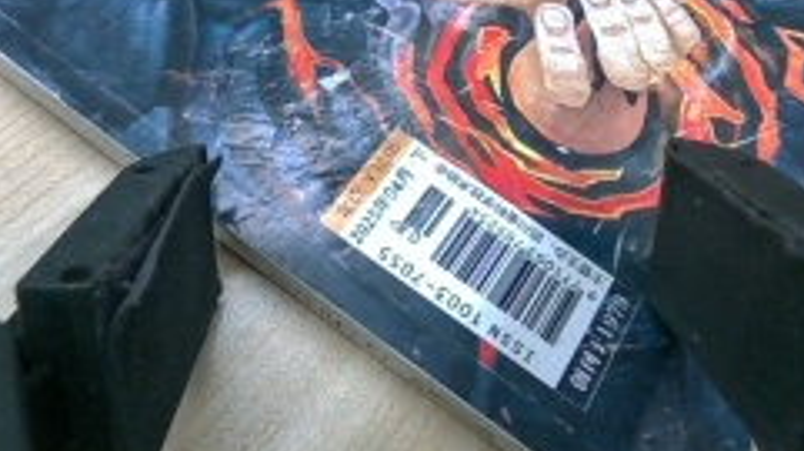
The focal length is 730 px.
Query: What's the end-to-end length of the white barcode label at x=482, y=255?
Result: 36 millimeters
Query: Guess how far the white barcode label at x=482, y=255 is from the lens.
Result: 96 millimeters
